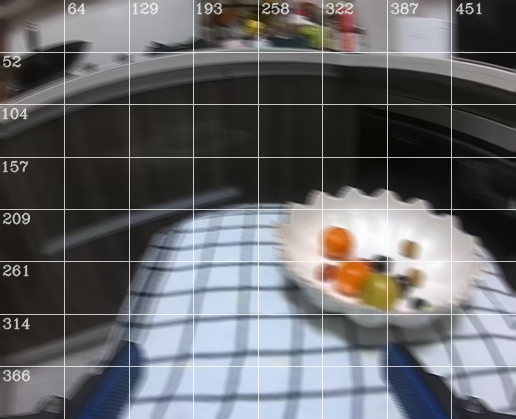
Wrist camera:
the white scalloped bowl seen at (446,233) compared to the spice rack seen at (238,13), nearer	The white scalloped bowl
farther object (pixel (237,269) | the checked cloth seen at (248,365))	Pixel (237,269)
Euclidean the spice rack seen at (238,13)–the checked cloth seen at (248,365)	1.234m
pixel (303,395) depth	0.226m
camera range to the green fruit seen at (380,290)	0.288m
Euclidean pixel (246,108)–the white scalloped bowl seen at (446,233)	0.581m
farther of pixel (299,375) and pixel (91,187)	Pixel (91,187)
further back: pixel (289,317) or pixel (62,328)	Pixel (62,328)
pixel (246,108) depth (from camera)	0.757m
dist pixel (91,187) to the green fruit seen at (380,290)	0.680m
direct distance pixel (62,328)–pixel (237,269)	0.737m
